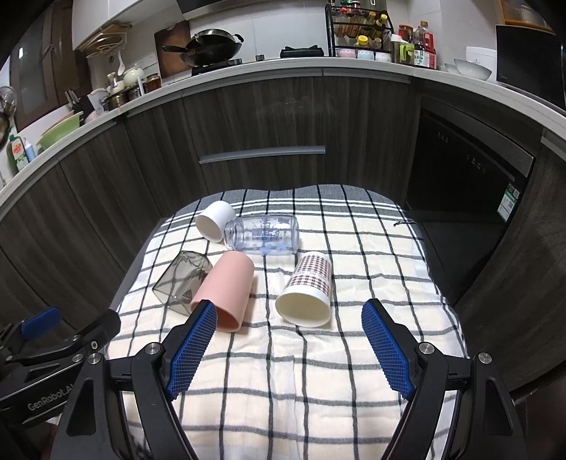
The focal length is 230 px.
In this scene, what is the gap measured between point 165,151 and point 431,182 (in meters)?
1.191

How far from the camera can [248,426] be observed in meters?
0.186

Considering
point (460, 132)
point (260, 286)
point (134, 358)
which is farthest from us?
point (460, 132)

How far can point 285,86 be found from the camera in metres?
0.751

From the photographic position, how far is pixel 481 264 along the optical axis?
423 mm

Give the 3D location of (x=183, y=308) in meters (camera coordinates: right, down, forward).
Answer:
(-0.161, 0.124, 0.321)

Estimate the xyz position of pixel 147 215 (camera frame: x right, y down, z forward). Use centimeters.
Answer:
(-77.7, -9.0, 112.5)

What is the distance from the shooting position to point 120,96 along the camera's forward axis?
3.438ft

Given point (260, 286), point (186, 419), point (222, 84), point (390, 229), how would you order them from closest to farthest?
point (186, 419) → point (260, 286) → point (390, 229) → point (222, 84)

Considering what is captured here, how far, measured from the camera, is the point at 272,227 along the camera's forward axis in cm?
36.3

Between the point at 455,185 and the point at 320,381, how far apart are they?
2.209 ft

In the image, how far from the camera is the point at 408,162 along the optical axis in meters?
0.892

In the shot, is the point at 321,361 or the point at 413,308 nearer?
the point at 321,361

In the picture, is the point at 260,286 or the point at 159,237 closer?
the point at 260,286

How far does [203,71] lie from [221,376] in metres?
1.220

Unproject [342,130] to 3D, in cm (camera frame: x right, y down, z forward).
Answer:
(24.3, -41.7, 85.4)

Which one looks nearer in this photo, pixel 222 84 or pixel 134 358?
pixel 134 358

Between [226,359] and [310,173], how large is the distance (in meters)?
0.885

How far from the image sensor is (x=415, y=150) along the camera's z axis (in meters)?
0.812

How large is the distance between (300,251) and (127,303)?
34.7 centimetres

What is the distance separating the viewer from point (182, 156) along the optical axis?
98.7 cm

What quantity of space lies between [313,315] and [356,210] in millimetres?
278

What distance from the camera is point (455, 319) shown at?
9.36 inches
